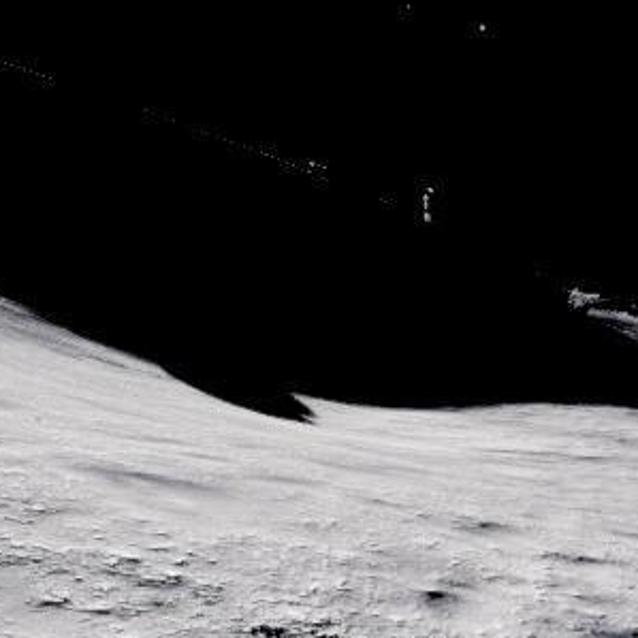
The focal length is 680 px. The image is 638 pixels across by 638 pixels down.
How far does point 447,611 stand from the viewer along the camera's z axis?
3974mm

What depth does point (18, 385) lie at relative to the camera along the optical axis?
453 inches

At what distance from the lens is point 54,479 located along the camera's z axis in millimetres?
5268

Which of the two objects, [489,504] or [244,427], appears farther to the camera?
[244,427]

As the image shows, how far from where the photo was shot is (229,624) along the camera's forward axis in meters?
3.26

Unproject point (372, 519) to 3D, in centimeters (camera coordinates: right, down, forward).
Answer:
(50, 184, 598)

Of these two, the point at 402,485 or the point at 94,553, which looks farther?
the point at 402,485

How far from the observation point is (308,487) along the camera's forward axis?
6859 mm

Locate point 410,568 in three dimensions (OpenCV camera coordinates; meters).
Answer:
(0.67, 1.84, 4.72)

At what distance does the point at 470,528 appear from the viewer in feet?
21.2

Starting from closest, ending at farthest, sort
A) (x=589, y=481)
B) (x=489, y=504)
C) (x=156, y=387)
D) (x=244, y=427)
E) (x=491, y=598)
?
(x=491, y=598) → (x=489, y=504) → (x=244, y=427) → (x=589, y=481) → (x=156, y=387)

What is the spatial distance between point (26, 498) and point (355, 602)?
2.28 m

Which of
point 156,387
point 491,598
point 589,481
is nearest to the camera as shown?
point 491,598

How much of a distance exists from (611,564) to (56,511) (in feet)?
15.6

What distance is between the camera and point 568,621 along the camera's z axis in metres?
4.08

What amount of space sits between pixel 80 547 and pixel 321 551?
1586 millimetres

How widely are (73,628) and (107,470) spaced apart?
2951mm

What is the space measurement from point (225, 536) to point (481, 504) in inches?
176

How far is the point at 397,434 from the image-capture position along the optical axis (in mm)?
23609

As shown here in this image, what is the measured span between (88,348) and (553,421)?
72.1 ft

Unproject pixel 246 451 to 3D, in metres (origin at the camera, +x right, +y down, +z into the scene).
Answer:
(-0.91, 1.83, 9.21)

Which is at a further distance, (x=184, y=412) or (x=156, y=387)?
(x=156, y=387)

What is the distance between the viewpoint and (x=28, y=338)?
24091 mm
